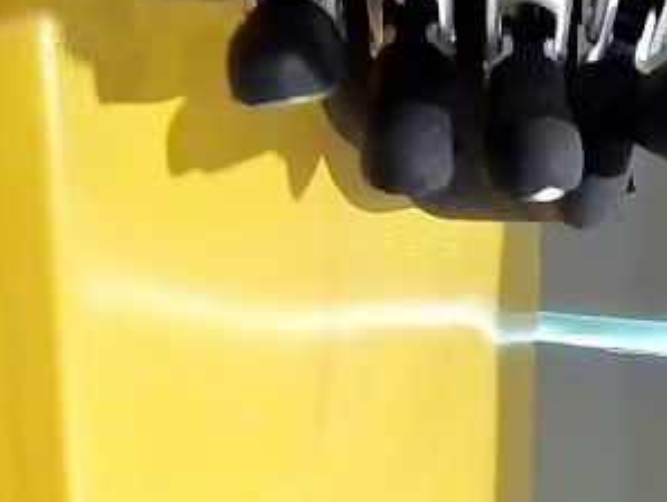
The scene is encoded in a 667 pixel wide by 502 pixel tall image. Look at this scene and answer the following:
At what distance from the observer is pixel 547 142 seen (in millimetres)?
91

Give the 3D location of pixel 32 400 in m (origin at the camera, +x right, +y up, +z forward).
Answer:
(-0.037, -0.018, 0.101)

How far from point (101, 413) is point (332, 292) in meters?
0.07

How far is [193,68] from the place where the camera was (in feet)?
0.38

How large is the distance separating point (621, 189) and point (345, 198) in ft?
0.25

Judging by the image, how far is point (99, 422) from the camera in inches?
4.35

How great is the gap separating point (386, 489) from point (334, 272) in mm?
89

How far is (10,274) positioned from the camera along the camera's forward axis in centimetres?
9.7

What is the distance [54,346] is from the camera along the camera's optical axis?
102 mm

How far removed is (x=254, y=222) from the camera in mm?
139

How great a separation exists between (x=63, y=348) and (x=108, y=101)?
33mm

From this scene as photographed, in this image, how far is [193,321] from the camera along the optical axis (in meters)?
0.13

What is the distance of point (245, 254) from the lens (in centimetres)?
13.8

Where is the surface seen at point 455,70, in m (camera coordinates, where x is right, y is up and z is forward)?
(0.019, 0.028, 0.106)

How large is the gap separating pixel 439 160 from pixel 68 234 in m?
0.05

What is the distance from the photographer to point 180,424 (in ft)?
0.42

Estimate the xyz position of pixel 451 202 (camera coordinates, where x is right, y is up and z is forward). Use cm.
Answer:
(2.3, 0.9, 13.4)

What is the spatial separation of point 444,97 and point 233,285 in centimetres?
5.8
